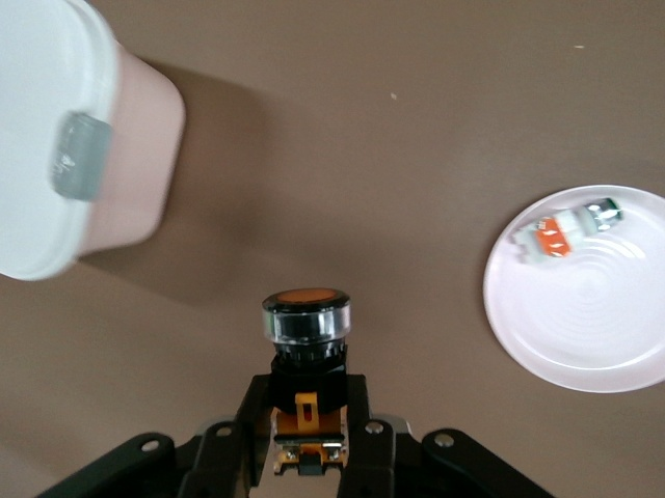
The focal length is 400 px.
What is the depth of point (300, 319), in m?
0.150
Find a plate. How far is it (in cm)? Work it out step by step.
Pixel: (578, 316)
Opposite edges: (574, 188), (574, 388)
Size in pixels = 388 - 188 = 200 px
Actual size ≈ 18.1 cm
Depth = focal length × actual size / size in pixels = 400 × 18.1 / 200 = 36.2 cm
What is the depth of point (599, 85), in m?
0.354
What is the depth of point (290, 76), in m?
0.422
